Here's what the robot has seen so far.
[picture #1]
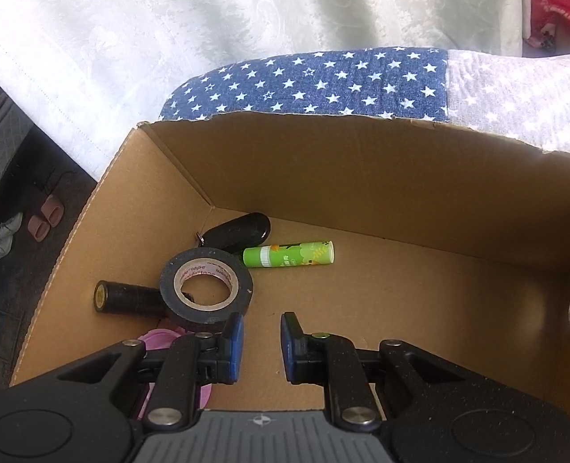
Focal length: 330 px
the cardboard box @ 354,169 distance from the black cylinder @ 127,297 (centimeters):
16.4
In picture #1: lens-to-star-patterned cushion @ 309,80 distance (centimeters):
33.4
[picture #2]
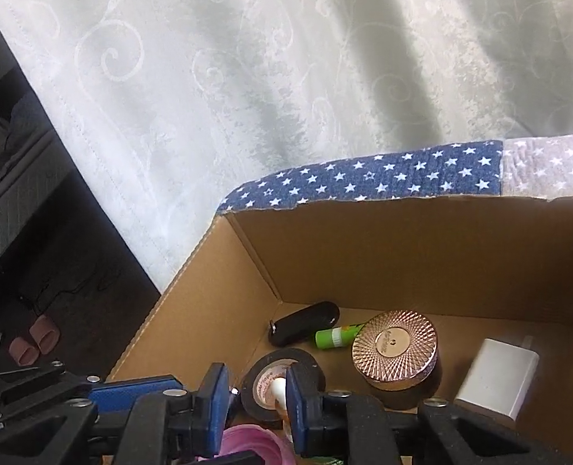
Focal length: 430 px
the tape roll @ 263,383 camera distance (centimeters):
32.4
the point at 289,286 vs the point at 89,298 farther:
point at 89,298
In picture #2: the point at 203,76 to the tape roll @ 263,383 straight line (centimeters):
39.0
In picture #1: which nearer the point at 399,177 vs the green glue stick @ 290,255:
point at 399,177
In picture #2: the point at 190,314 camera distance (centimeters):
30.9
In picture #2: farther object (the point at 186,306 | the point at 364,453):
point at 186,306
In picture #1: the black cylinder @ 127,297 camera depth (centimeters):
20.3
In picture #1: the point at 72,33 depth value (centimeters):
25.7
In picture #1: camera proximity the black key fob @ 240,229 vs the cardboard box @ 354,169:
cardboard box
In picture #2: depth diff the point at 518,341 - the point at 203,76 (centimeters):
-26.3
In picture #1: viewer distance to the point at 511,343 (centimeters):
16.2
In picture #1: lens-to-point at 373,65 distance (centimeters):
31.4
